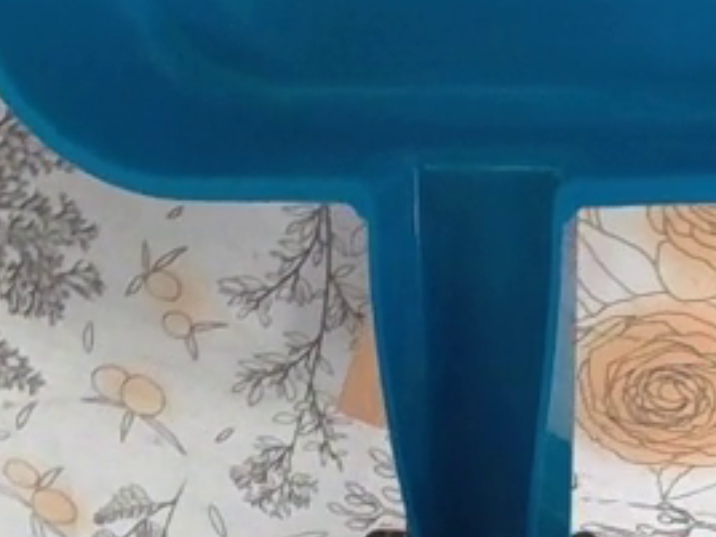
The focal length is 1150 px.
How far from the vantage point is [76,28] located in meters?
0.137

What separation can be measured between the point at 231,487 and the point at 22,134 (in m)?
0.085

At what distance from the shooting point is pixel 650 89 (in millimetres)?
128

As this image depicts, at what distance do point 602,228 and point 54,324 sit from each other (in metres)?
0.108

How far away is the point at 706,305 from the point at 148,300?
0.332 feet

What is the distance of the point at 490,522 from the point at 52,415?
0.462ft

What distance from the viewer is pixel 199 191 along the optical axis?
4.87 inches

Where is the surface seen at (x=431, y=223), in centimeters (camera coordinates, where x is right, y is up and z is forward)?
(0.8, 0.5, 12.1)

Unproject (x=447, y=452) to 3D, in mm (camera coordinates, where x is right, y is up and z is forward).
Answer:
(10, -20, 126)

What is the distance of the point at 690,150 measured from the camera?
0.117 m

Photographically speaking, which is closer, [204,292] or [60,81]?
[60,81]

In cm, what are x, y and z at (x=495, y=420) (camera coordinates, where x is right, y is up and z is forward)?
(1.5, -1.7, 12.4)

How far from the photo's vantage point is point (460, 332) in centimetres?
12.3

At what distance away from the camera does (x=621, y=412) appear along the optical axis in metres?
0.206

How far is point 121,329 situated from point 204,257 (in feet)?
0.089

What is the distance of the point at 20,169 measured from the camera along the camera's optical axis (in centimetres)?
20.8

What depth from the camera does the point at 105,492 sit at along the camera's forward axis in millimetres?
256

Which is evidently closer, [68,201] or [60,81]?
[60,81]

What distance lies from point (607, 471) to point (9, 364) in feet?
0.396

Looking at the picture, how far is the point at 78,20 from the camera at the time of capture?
5.40 inches
